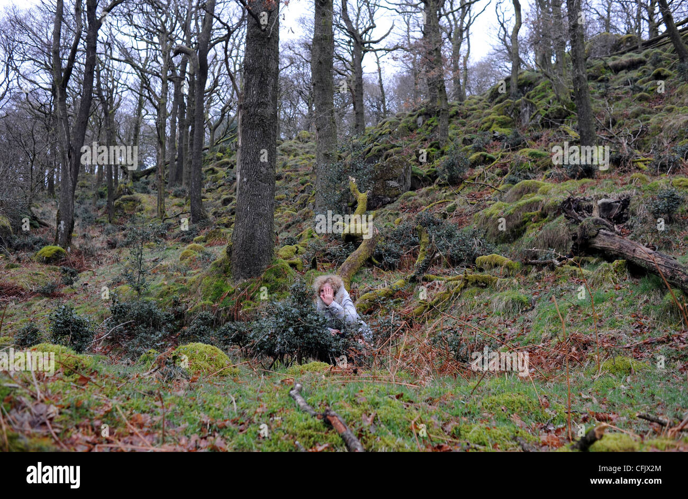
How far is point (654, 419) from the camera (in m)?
2.320
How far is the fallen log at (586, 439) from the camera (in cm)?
193.0
